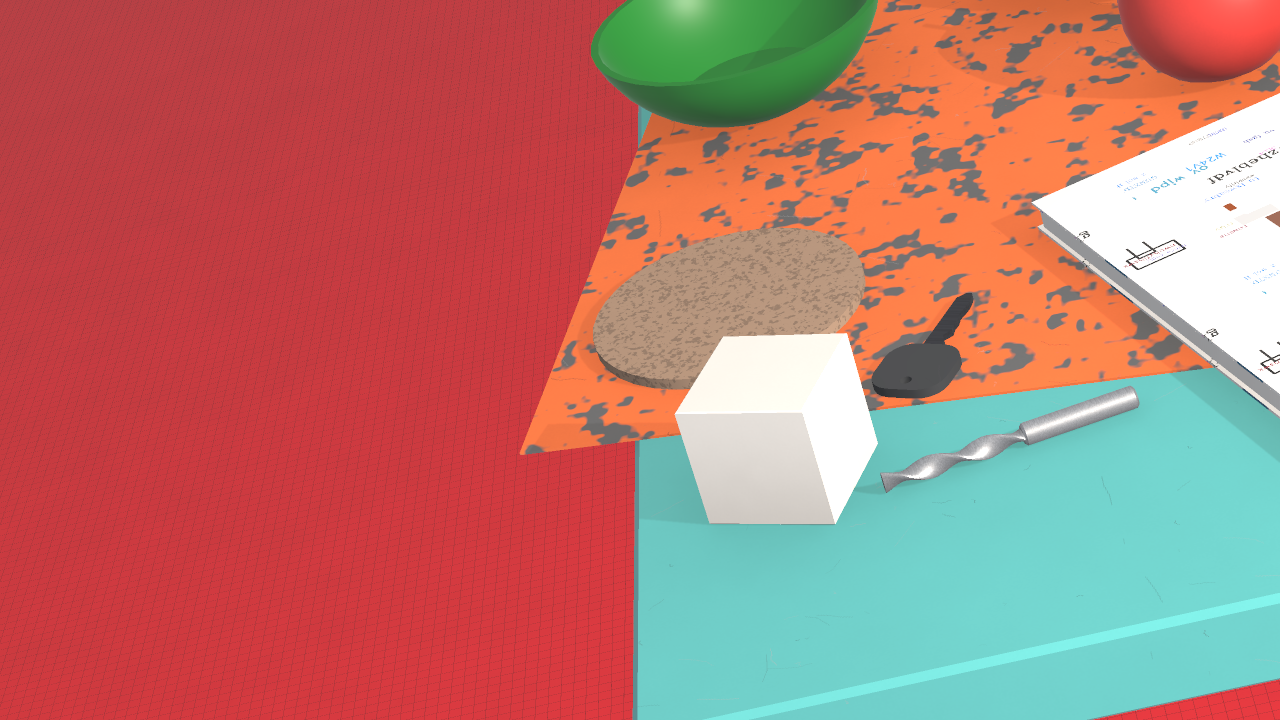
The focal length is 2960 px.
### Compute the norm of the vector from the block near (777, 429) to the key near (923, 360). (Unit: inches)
3.5 inches

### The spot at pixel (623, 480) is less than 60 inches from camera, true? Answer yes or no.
no

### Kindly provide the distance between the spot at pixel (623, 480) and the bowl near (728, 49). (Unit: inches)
41.3 inches

